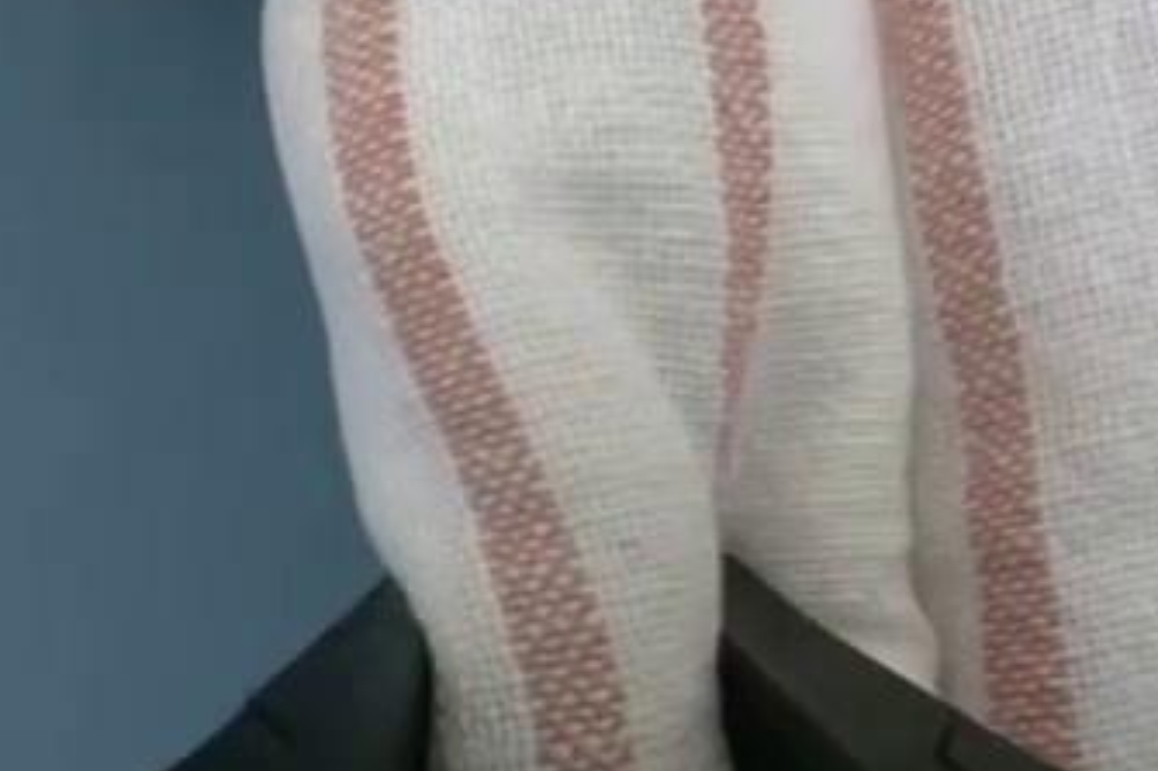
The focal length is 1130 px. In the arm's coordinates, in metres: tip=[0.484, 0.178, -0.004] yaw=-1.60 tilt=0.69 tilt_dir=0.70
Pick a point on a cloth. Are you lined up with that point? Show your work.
Cloth: at (1035, 323)
Spot straight below the gripper: (576, 606)
Gap right in the picture ~ 0.041 m
Gap up in the picture ~ 0.028 m
Picture right, in the arm's axes = (cos(yaw), sin(yaw)) = (cos(-1.60), sin(-1.60)) = (-0.029, -1.000)
Picture up, in the arm's axes = (-sin(yaw), cos(yaw)) = (1.000, -0.029)
Move = gap right * picture right + gap up * picture up = 0.041 * (-0.029, -1.000) + 0.028 * (1.000, -0.029) = (0.027, -0.042) m
Goal = tip + move = (0.484, 0.178) + (0.027, -0.042) = (0.511, 0.136) m
Distance to move = sqrt(0.027**2 + (-0.042)**2) = 0.050 m
Lined up (within 0.02 m)? 0.050 >= 0.02, so no
